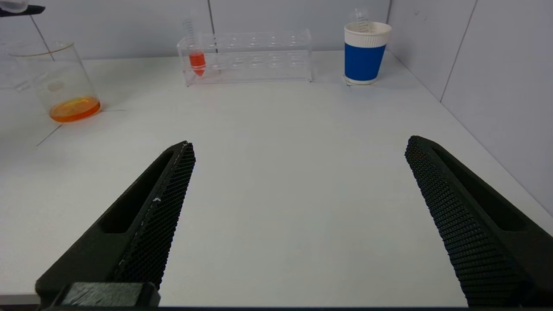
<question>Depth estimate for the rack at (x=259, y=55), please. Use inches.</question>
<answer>about 22.9in</answer>
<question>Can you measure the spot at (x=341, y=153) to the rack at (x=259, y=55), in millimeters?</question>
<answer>about 330mm</answer>
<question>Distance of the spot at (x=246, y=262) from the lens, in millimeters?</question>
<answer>about 238mm</answer>
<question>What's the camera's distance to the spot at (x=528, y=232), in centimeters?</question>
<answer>about 7.4cm</answer>
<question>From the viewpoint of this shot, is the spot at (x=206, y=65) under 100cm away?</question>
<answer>yes</answer>
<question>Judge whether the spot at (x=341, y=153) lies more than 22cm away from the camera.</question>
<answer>yes</answer>
